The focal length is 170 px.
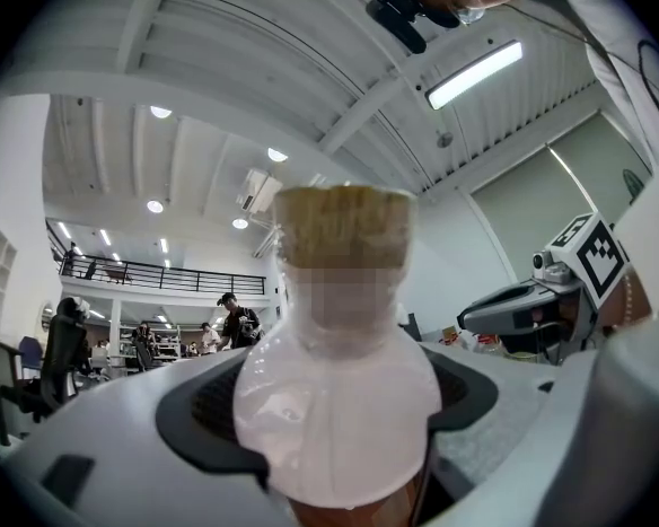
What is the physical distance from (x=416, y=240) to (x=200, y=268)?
678.9cm

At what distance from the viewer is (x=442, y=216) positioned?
2489 millimetres

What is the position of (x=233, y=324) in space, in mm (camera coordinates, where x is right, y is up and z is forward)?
(-1302, -817, 2051)

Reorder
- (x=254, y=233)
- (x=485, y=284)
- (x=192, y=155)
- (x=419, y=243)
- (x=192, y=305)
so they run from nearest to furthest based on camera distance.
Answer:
(x=485, y=284)
(x=419, y=243)
(x=192, y=155)
(x=192, y=305)
(x=254, y=233)

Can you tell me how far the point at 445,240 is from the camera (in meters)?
2.441

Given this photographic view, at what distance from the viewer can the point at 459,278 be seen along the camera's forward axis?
2216 millimetres

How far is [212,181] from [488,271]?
285.09 inches

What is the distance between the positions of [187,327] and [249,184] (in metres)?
5.536

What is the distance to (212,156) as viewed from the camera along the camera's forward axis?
3.997 m

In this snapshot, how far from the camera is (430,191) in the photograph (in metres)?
2.564

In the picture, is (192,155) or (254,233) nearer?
(192,155)

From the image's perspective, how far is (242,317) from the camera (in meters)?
2.032

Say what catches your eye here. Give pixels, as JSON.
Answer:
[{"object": "bottle", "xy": [337, 414]}, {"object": "cork-coloured cap", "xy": [342, 222]}]

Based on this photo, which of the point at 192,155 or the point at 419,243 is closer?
the point at 419,243

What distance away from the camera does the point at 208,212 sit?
18.373 ft

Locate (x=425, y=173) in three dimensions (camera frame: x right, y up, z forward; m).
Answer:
(1.503, 1.428, 2.269)

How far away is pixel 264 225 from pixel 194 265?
3.031 metres

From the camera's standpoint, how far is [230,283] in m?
6.052
